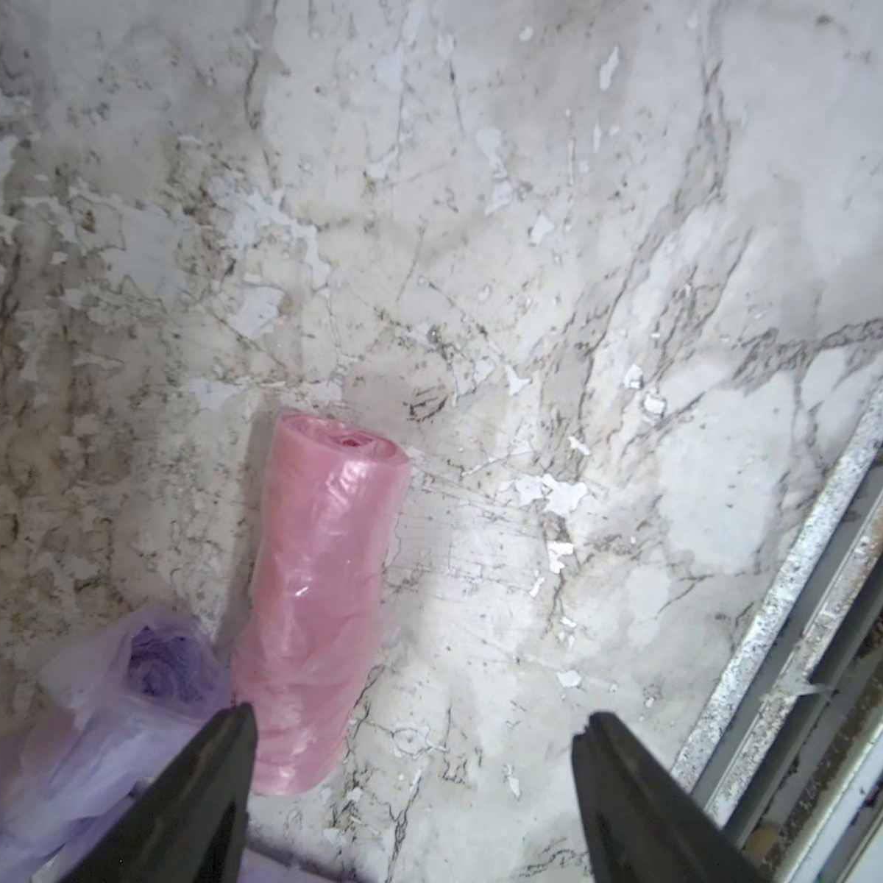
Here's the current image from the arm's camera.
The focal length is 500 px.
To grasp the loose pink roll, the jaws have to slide left.
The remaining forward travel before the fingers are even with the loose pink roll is 3.5 centimeters.
